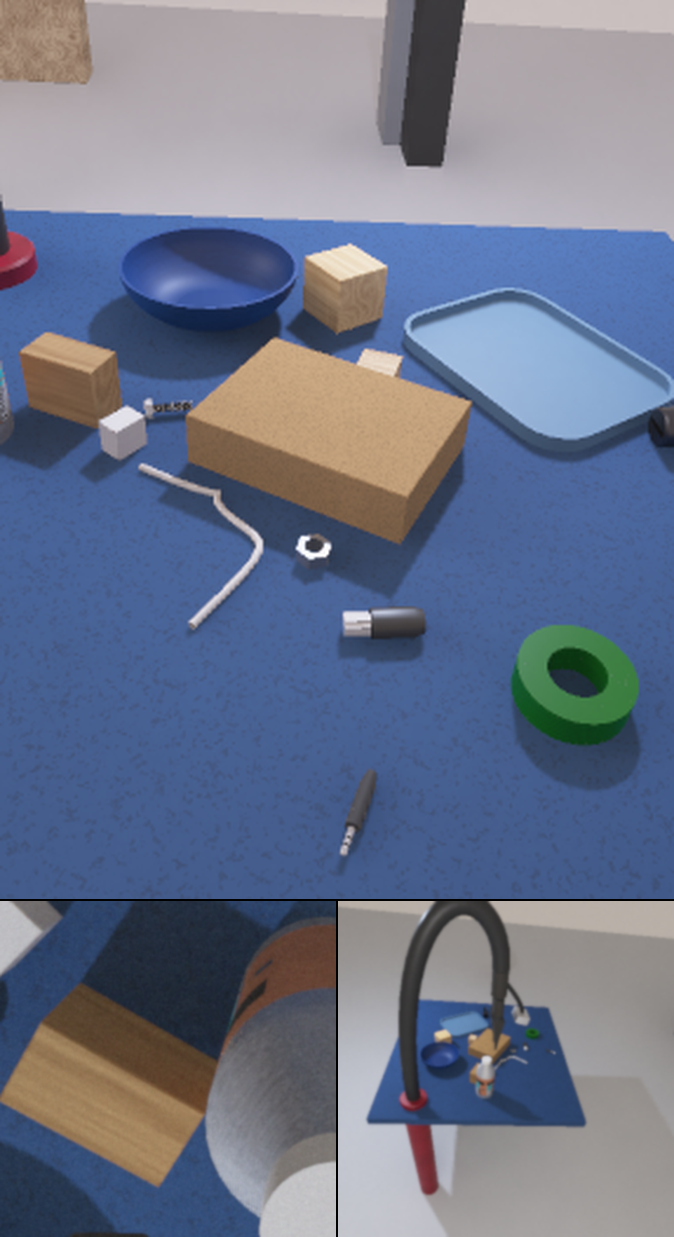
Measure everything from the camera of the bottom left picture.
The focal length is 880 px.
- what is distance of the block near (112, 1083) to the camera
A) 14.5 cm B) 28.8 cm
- B
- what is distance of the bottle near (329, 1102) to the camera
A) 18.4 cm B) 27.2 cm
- A
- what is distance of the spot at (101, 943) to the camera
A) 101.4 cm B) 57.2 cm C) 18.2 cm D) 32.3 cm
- D
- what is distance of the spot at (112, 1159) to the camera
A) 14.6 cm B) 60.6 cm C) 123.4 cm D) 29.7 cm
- D
